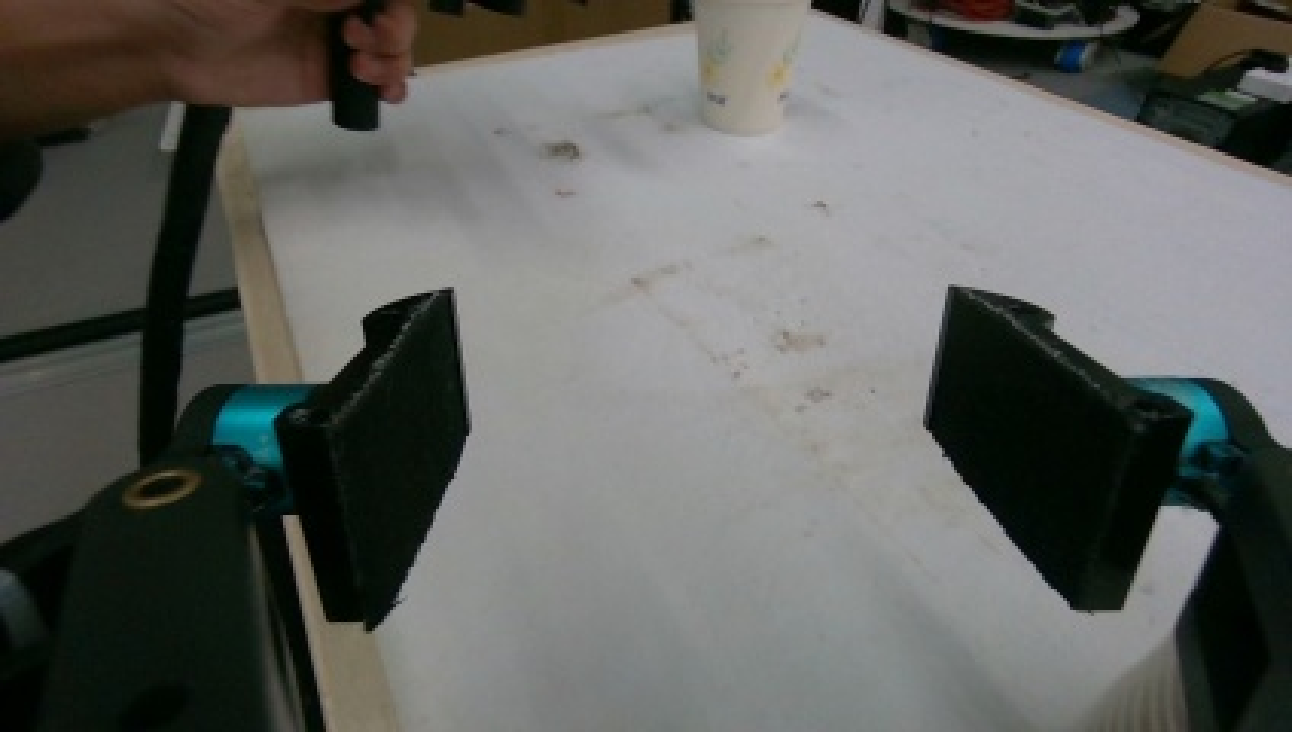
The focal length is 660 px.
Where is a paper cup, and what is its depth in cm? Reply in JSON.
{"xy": [729, 41], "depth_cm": 37.8}
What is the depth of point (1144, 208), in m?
0.346
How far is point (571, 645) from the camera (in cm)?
17.4
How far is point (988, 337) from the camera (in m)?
0.096
